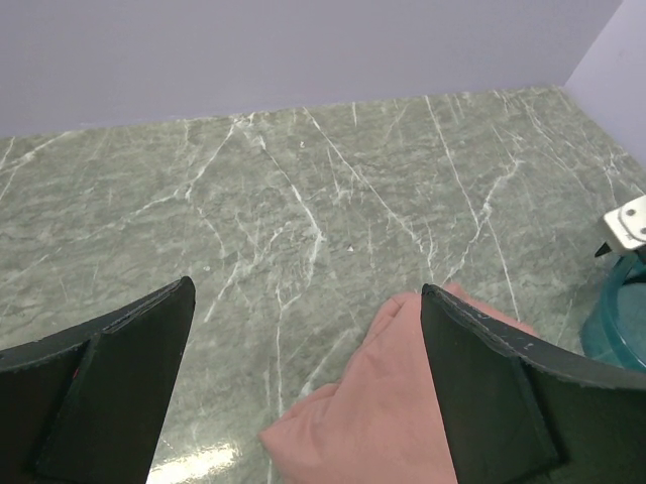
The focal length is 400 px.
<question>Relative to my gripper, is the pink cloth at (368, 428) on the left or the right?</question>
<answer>Right.</answer>
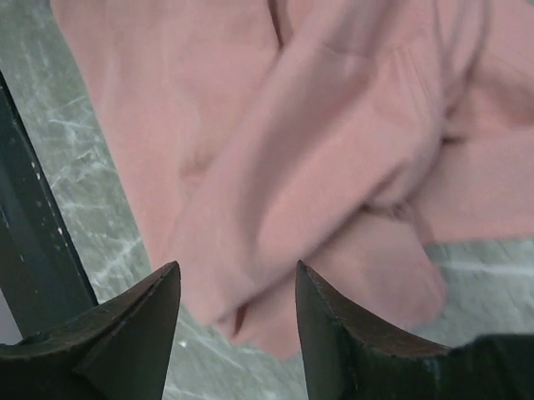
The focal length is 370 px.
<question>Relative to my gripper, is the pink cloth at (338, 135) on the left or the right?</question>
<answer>Right.</answer>
